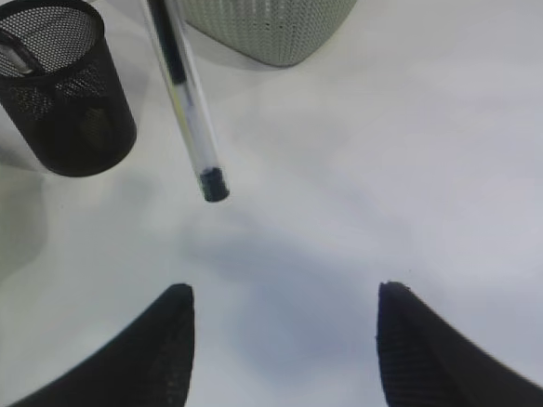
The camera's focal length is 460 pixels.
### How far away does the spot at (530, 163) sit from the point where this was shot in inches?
14.8 in

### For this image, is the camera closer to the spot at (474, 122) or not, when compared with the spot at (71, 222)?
no

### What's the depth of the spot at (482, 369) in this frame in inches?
3.1 in

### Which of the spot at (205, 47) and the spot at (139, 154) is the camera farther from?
the spot at (205, 47)

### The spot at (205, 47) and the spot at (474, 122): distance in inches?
10.1 in

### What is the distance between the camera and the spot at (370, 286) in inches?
12.5 in

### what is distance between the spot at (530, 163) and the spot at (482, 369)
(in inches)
13.8 in

